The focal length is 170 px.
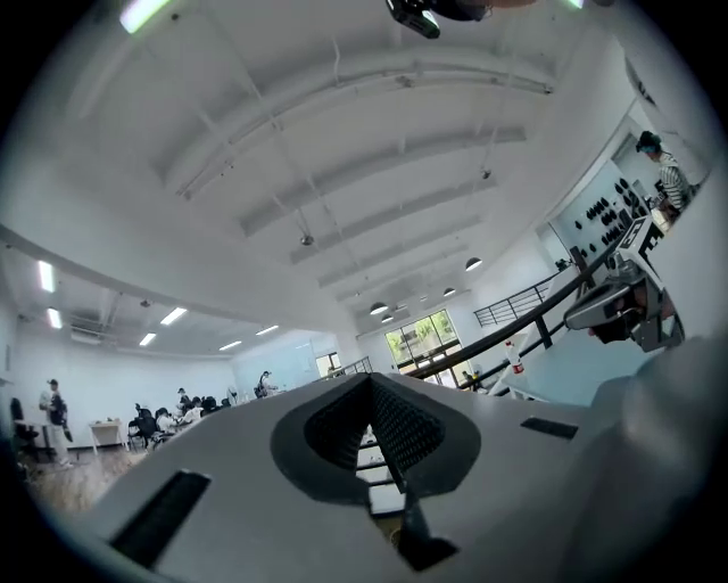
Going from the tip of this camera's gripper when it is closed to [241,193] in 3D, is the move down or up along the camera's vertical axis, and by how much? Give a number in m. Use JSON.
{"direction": "up", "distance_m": 1.399}

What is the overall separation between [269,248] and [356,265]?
2683mm

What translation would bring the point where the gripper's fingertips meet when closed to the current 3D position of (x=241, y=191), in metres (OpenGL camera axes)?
(-1.699, 1.408, -1.769)

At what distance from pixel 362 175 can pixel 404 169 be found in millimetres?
892

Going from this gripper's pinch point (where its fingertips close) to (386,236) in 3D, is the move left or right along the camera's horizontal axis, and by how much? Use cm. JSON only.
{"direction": "right", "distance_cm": 56.2}

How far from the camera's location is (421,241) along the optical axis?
5033 millimetres

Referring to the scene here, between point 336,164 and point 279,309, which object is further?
point 279,309

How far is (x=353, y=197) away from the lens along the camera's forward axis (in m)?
2.907

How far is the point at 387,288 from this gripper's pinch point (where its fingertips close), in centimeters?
708.2

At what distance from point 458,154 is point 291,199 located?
10.271 ft

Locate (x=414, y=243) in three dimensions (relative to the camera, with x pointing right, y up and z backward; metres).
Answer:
(1.535, 1.443, -5.058)

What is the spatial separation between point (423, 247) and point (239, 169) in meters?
5.120

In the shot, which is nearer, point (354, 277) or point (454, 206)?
point (454, 206)

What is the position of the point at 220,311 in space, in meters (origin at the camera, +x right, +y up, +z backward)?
(-1.731, -0.257, -1.697)

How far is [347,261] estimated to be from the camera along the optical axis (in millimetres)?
4885

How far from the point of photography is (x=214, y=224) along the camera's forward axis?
6.225 ft

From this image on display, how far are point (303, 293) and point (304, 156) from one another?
302.5cm

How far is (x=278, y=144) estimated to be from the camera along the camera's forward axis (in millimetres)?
1533

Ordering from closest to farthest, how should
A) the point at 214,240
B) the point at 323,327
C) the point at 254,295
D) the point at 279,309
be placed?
the point at 214,240, the point at 254,295, the point at 279,309, the point at 323,327

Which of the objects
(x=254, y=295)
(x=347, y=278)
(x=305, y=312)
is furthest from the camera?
(x=347, y=278)

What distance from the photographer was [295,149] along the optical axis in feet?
5.571

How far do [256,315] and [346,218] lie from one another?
248.1cm

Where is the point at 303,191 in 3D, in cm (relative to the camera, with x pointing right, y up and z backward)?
(-93.7, 150.1, -233.5)

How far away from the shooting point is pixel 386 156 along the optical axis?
7.361 feet

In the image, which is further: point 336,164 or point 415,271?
point 415,271

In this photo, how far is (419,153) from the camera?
222.9 centimetres

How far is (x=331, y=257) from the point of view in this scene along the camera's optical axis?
4401mm
